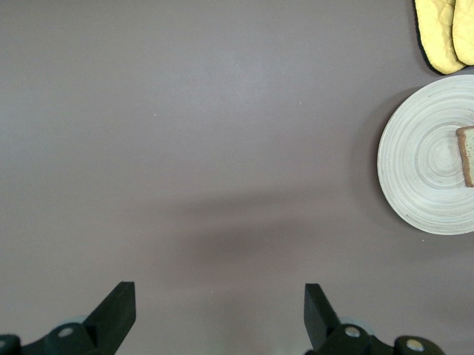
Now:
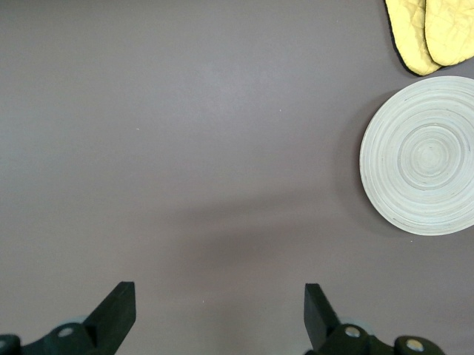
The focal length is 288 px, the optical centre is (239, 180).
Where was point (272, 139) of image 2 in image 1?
[291, 131]
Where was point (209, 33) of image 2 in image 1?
[234, 20]
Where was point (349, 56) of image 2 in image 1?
[373, 51]
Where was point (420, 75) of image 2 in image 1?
[443, 74]
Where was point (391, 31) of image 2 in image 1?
[417, 27]
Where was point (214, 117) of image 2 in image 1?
[234, 106]
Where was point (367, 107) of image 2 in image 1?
[388, 103]
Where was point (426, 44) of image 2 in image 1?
[452, 42]
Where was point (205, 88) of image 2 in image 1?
[227, 76]
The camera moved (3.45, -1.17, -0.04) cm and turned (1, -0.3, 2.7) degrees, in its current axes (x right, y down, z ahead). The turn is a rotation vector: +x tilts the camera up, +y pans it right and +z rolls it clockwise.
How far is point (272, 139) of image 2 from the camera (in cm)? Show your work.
Same point in image 1: (291, 131)
Lens distortion: small
Without the rotation = (291, 131) rotated by (-1, 0.3, -2.7) degrees = (290, 134)
Disparity in x = 290 − 272 = 18 px
Pixels from centre = 290 − 239 = 51 px
Depth = (focal length × move right − pixels from centre × move ahead) ÷ disparity = (288 × 3.45 − 51 × (-0.04)) ÷ 18 = (993.6 − (-2.04)) ÷ 18 = 995.64 ÷ 18 = 55.3 cm
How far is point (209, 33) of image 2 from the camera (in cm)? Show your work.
Same point in image 1: (234, 20)
Lens distortion: small
Without the rotation = (234, 20) rotated by (-1, 0.3, -2.7) degrees = (228, 27)
Disparity in x = 228 − 209 = 19 px
Pixels from centre = 228 − 239 = -11 px
Depth = (focal length × move right − pixels from centre × move ahead) ÷ disparity = (288 × 3.45 − (-11) × (-0.04)) ÷ 19 = (993.6 − 0.44) ÷ 19 = 993.16 ÷ 19 = 52.3 cm
